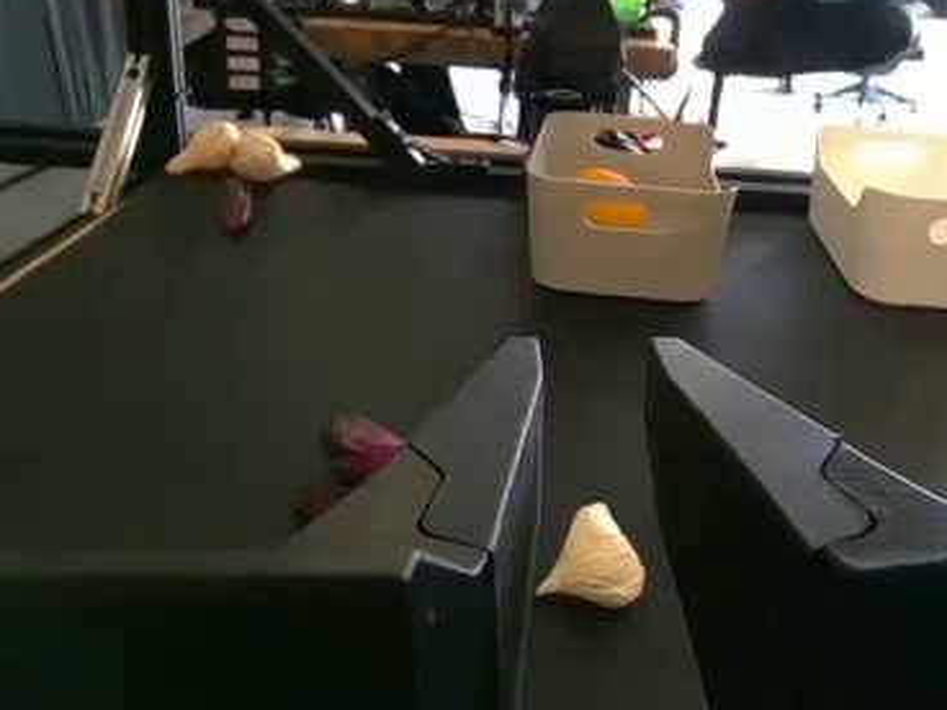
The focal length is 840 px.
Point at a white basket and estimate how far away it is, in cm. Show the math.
Position in the image: (657, 261)
Endpoints: (527, 197), (730, 216)
Size in pixels = √((730 − 527)² + (216 − 197)²) = 204 px
Physical size ≈ 13.1 cm
Distance = focal length × physical size / size in pixels = 840 × 13.1 / 204 = 53.9 cm
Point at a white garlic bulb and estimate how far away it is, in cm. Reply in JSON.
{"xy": [263, 165], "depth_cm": 74.4}
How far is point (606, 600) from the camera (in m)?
0.299
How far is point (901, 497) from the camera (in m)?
0.065
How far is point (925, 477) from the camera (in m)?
0.392
